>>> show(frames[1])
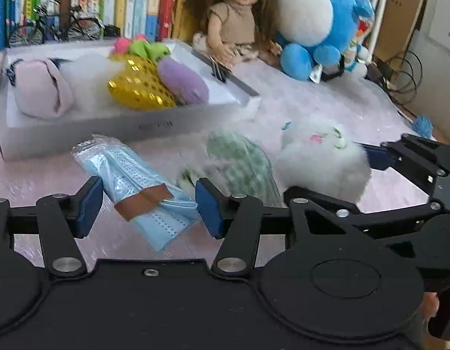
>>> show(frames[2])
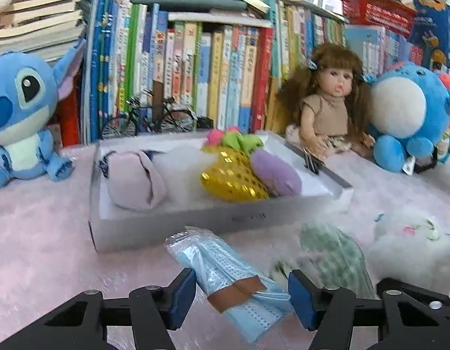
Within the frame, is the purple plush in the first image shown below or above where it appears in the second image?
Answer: above
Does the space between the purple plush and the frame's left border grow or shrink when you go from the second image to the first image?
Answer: shrink
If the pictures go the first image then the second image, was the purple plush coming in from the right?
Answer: no
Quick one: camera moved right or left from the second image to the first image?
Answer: right
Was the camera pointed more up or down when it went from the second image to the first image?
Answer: down
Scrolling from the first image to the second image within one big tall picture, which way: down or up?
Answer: up
